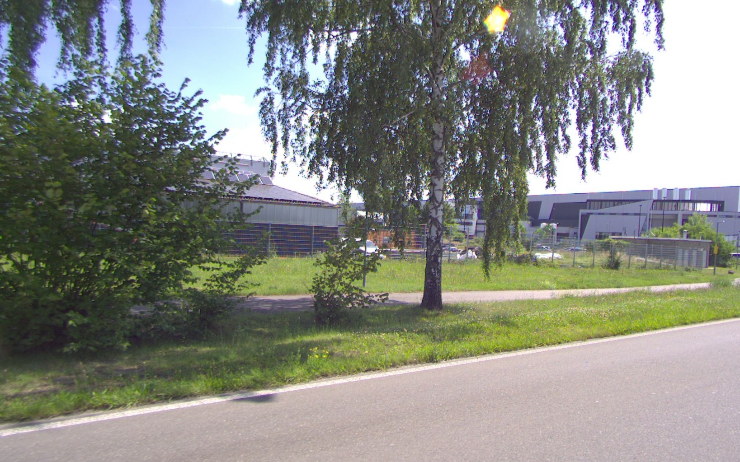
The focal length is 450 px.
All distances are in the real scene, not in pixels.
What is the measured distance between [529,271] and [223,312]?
2269 cm

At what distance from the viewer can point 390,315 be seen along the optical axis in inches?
366

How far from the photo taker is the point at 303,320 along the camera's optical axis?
888 cm

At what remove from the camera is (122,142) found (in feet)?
19.9

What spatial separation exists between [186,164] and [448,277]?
53.9 ft

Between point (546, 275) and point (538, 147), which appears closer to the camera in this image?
point (538, 147)

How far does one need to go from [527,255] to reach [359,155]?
87.2ft

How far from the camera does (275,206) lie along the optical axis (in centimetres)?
2795

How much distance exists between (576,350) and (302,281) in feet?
33.0

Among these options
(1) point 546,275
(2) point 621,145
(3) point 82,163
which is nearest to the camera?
(3) point 82,163

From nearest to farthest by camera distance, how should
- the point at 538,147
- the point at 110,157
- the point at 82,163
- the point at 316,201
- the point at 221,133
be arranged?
the point at 82,163 < the point at 110,157 < the point at 221,133 < the point at 538,147 < the point at 316,201

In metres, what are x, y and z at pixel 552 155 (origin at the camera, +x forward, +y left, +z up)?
(12.51, -5.00, 1.98)

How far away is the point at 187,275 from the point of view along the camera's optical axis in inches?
224

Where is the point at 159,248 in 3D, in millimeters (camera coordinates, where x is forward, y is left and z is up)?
(5803, 2800, -220)

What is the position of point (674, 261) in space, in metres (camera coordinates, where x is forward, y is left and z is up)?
(43.85, -29.24, -2.89)

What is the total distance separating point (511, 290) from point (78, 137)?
624 inches

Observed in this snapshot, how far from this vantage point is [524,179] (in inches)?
538

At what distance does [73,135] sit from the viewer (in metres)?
5.54

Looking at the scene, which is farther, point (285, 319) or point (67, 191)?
point (285, 319)

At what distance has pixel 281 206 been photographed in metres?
28.2

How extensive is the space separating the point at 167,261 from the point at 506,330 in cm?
548

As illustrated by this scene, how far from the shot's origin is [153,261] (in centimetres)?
677
